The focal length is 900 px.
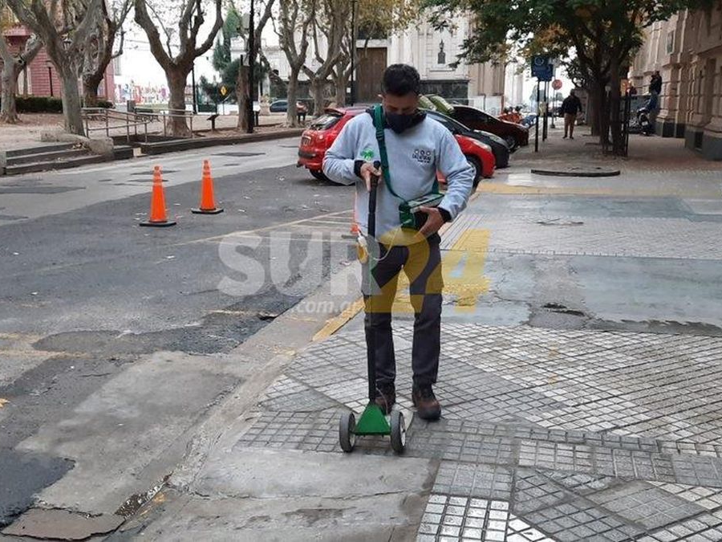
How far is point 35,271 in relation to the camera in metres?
9.08

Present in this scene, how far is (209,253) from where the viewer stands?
10.2m

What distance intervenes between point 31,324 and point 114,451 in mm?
2803

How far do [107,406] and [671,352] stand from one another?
361cm

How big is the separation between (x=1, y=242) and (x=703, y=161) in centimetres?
1725

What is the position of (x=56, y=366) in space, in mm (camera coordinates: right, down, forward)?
(-2024, 635, 5992)

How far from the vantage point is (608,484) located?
13.0 feet

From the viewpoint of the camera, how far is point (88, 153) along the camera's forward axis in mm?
24255

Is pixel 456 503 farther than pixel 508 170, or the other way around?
pixel 508 170

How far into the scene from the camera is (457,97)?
7963 centimetres

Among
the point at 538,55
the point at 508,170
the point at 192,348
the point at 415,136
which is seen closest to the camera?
the point at 415,136

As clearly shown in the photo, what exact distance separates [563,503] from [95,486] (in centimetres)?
214

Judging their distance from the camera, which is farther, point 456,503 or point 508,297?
point 508,297

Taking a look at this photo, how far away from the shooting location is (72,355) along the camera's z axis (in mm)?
6234

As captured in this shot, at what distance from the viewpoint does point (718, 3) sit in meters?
22.3

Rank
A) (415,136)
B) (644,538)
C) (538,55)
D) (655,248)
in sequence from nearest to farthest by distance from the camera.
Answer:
1. (644,538)
2. (415,136)
3. (655,248)
4. (538,55)

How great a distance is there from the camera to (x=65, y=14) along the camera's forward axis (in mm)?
36094

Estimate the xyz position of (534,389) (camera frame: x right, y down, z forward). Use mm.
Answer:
(1003, 686, 5223)

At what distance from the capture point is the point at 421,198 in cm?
444

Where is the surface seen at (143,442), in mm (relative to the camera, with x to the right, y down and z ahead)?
(-1136, 899, 4722)

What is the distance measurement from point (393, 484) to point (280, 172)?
17195mm

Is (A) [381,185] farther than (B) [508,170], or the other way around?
(B) [508,170]

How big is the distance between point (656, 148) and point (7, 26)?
36.1 m
